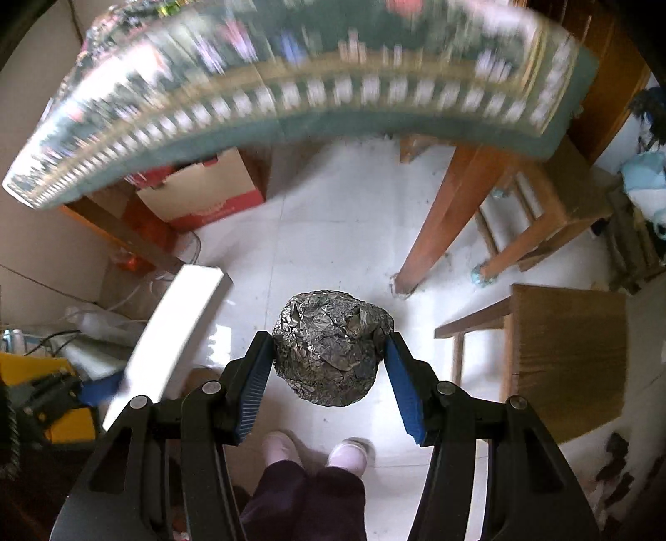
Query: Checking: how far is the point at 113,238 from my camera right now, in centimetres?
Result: 45
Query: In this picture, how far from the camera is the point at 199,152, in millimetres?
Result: 184
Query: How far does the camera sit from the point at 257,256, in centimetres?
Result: 83
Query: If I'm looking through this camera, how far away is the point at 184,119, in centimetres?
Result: 15
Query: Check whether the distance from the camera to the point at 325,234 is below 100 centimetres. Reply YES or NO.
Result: YES
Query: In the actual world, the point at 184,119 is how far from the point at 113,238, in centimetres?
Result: 50
